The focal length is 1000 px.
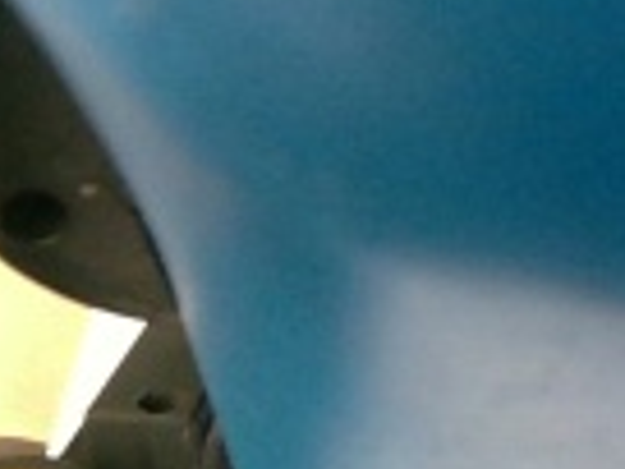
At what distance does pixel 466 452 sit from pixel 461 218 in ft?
0.054

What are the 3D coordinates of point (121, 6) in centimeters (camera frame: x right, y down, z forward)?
(-0.8, -0.9, 4.2)

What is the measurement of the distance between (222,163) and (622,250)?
18 mm

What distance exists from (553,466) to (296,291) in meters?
0.016

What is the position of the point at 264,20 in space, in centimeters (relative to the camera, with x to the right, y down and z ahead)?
(-0.2, -0.8, 3.9)

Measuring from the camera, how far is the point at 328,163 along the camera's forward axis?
0.137 feet

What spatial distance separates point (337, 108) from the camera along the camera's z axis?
40 millimetres

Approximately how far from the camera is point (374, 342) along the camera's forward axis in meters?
0.048

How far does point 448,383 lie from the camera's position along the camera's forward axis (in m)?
0.048

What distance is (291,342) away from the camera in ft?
0.173

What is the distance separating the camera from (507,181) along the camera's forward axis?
0.129 feet

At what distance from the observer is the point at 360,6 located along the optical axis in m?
0.037

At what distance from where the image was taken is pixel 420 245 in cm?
4.3

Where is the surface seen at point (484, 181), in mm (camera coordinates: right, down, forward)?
(7, -2, 40)

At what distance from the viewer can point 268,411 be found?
0.060 m
